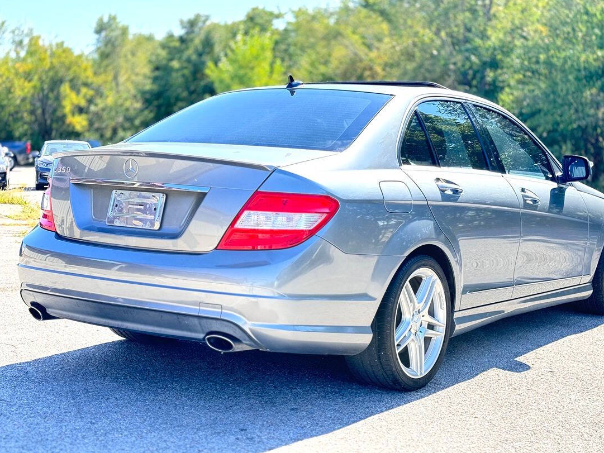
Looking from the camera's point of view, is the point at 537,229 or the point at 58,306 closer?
the point at 58,306

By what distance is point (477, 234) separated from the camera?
509 cm

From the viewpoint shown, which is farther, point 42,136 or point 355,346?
point 42,136

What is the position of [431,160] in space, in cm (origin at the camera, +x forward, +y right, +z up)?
(495, 74, 38)

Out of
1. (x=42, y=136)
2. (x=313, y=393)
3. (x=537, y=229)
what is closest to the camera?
(x=313, y=393)

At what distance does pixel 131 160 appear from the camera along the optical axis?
429 centimetres

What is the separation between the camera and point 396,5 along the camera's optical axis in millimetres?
35773

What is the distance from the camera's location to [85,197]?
14.6 feet

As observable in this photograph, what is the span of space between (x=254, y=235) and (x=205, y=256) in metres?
0.25

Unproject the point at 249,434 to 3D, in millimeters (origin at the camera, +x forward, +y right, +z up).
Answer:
(3868, -235, -930)

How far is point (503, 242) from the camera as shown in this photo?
5.38 m

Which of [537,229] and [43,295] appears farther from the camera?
[537,229]

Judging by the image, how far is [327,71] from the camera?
49408 millimetres

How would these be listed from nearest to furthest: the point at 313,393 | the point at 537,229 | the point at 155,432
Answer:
1. the point at 155,432
2. the point at 313,393
3. the point at 537,229

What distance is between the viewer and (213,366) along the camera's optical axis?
503cm

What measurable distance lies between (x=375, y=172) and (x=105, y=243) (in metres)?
1.41

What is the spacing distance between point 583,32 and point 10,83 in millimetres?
30753

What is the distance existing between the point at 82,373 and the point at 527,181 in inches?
125

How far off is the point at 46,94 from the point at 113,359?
4479 cm

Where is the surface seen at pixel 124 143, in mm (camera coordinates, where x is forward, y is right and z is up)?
(4878, -1000, 467)

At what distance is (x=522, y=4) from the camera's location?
29716 mm

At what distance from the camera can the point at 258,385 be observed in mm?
4676

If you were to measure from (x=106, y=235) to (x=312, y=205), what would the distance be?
1059 millimetres
